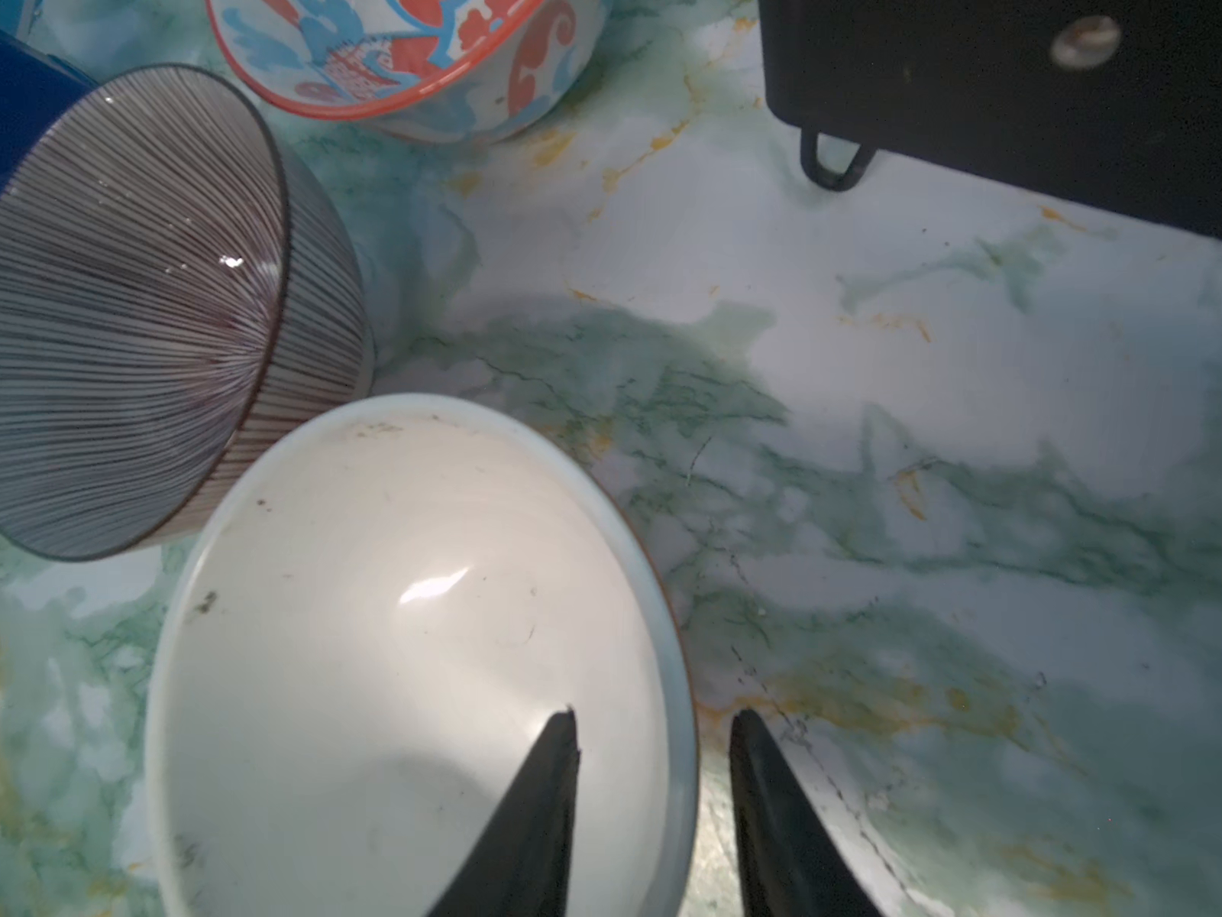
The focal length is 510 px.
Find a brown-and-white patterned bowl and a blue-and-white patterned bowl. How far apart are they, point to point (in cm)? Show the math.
Brown-and-white patterned bowl: pixel (160, 329), depth ≈ 17.2 cm
Blue-and-white patterned bowl: pixel (450, 71), depth ≈ 11.4 cm
Difference in the image plane ≈ 12.6 cm
Depth difference = 17.2 − 11.4 = 5.8 cm
Distance = √(difference in the image plane² + depth difference²) = √(12.6² + 5.8²) = 13.9 cm
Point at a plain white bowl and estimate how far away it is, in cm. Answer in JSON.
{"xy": [419, 590], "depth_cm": 14.4}
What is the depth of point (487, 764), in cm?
13.9
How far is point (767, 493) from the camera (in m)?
0.137
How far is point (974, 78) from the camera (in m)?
0.093
